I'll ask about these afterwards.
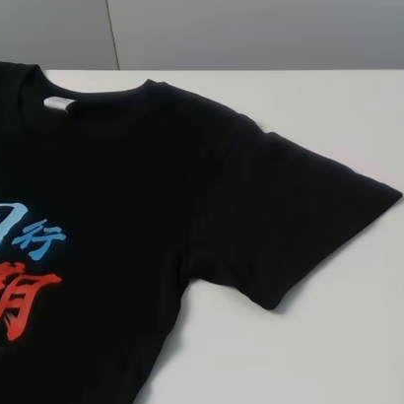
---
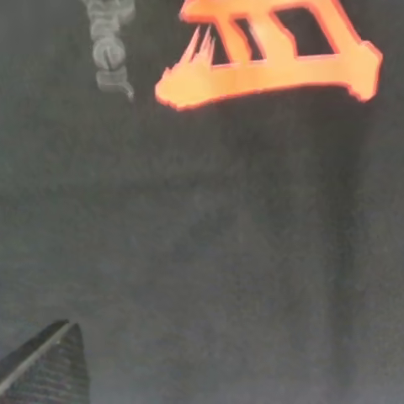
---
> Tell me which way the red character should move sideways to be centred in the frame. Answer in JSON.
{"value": "left"}
